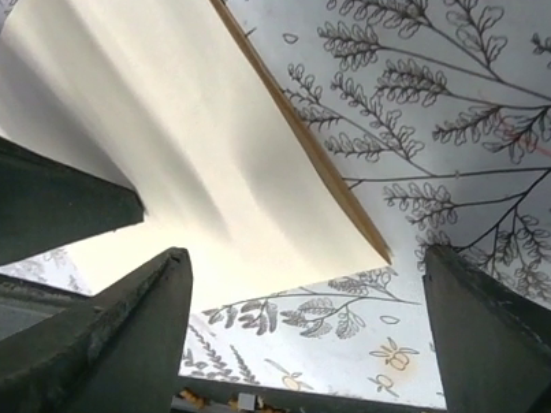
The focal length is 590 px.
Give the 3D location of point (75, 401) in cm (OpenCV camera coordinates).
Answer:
(-2.6, 2.5, 7.9)

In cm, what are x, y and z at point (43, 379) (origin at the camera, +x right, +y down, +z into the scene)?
(-2.7, 2.0, 7.2)

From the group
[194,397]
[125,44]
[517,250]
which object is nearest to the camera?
[517,250]

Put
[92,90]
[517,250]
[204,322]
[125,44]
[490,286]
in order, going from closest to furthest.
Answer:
[490,286], [517,250], [125,44], [92,90], [204,322]

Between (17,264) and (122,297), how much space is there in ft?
0.865

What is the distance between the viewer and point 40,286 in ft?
0.528

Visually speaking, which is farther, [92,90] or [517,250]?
[92,90]

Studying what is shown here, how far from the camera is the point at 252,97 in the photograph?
0.523 feet

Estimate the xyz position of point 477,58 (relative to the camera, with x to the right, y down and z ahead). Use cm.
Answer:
(4.0, -2.9, 11.3)

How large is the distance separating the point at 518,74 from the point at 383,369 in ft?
0.373

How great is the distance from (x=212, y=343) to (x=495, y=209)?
16.2cm

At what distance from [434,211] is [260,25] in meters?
0.062

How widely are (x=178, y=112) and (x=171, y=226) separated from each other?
0.056 m

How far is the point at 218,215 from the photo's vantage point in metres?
0.201

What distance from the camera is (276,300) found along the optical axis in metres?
0.208

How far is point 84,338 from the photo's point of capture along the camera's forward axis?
0.294 ft

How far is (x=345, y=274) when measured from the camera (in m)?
0.176

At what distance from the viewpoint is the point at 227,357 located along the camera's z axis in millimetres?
260

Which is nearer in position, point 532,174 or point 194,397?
point 532,174

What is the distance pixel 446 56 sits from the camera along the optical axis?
0.384ft

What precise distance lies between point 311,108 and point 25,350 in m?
0.089

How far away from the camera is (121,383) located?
0.315 feet

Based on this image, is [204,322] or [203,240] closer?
[203,240]
